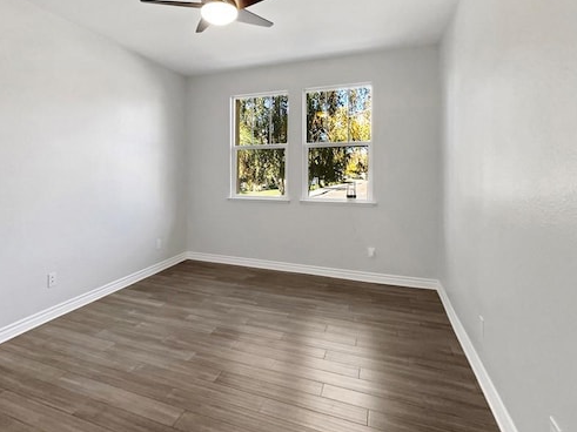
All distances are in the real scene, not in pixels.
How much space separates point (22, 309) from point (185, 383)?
166 cm

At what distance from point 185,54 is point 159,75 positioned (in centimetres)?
56

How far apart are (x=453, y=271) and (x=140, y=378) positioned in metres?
2.61

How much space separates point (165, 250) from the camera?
4350mm

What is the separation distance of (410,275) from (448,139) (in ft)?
5.23

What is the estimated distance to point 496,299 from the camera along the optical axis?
1876 millimetres

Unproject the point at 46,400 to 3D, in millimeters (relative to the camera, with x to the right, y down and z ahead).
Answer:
(-1391, 1056, 1787)

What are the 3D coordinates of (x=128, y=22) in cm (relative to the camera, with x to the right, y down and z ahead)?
(-150, -181, 283)

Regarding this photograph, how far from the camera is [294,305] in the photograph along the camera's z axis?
3261 millimetres

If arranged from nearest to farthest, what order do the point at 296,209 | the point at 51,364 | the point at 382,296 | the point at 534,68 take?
the point at 534,68, the point at 51,364, the point at 382,296, the point at 296,209

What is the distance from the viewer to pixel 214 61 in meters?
3.93

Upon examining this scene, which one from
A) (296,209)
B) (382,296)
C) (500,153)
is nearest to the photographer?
(500,153)

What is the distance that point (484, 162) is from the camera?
80.2 inches

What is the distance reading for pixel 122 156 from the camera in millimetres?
3522

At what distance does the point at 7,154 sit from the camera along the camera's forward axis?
2324 millimetres

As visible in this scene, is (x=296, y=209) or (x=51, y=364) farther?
(x=296, y=209)

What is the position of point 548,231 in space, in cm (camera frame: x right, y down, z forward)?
(94, 5, 130)

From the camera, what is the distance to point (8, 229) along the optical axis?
2.38 meters

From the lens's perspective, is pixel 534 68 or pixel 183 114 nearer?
pixel 534 68

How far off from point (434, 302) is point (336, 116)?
2354 mm

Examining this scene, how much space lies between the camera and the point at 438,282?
3.79 metres

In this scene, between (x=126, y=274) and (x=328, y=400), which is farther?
(x=126, y=274)

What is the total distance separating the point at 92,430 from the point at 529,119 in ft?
8.13
